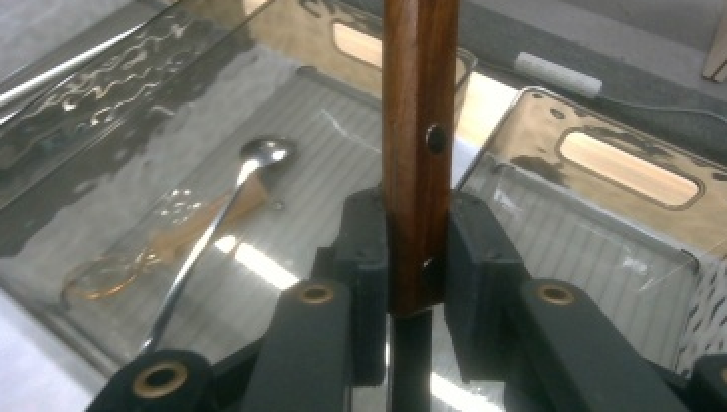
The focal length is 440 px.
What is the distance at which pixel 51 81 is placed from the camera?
1.225 ft

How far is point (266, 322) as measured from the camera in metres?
0.265

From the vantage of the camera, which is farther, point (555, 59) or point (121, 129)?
point (555, 59)

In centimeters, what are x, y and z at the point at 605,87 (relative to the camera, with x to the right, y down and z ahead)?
(74.9, -36.7, 131.9)

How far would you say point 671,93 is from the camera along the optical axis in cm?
131.1

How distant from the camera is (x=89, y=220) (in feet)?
0.876

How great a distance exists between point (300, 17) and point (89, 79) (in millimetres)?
155

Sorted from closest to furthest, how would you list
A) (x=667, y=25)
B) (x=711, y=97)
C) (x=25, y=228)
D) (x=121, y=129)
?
(x=25, y=228)
(x=121, y=129)
(x=711, y=97)
(x=667, y=25)

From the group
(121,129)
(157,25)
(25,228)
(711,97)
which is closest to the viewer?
(25,228)

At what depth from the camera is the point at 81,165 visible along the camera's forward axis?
244mm

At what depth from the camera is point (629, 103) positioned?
128.7 cm

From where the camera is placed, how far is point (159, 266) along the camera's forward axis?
28.2cm

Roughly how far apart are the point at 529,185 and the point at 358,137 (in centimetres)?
13.3

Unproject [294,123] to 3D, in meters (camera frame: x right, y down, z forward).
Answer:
(-0.055, -0.066, 0.347)

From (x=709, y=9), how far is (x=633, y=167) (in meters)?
1.807

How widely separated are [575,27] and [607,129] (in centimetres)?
146.5

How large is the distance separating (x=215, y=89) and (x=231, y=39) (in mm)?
36

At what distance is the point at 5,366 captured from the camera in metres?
0.254

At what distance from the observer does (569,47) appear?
141.6cm

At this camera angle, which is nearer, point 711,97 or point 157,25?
point 157,25

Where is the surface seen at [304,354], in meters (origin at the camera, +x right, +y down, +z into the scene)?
(-0.008, 0.019, 0.056)

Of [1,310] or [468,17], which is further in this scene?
[468,17]

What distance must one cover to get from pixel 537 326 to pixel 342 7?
0.299 m
